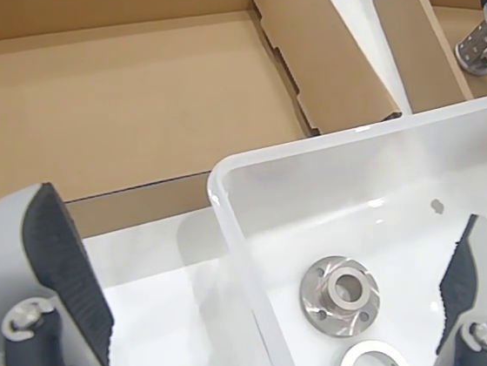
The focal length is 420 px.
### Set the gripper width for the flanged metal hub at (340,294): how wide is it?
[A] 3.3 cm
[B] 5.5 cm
[B]

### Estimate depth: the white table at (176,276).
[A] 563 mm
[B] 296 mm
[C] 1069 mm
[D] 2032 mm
[B]

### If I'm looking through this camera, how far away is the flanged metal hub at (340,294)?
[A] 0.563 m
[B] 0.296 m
[B]

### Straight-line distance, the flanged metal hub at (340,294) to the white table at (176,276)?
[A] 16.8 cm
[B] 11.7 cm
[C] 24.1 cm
[B]

